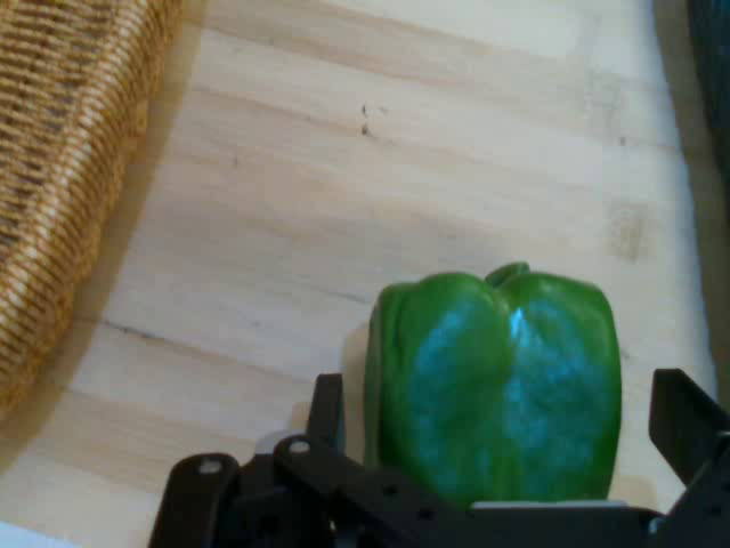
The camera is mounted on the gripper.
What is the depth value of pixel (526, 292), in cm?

Around 18.8 centimetres

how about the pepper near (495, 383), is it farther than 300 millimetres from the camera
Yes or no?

No

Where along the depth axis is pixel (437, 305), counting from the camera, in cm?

Around 18.4 centimetres

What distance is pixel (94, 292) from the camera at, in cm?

Around 23.4 centimetres

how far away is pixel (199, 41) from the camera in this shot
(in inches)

Around 10.4 inches

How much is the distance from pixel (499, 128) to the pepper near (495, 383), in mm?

Around 111 millimetres

